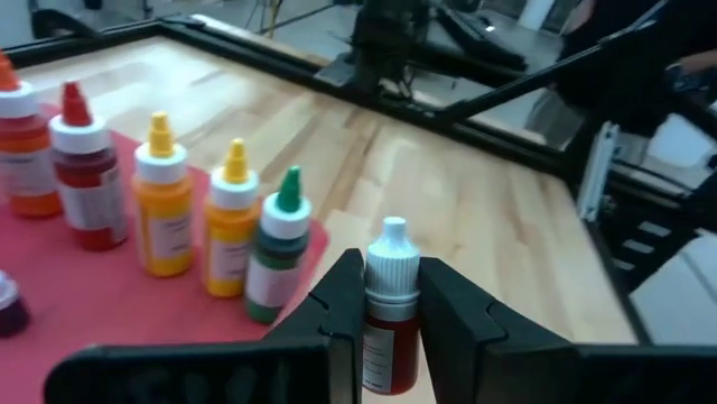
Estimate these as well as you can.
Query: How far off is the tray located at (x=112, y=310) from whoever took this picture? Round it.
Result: Approx. 23 centimetres.
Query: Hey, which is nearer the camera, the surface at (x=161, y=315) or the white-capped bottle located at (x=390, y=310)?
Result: The white-capped bottle located at (x=390, y=310).
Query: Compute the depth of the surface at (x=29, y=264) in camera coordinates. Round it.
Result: Approx. 24 centimetres.
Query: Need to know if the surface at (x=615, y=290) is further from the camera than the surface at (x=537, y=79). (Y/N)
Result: N.
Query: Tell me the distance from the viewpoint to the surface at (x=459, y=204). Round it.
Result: Approx. 45 centimetres.
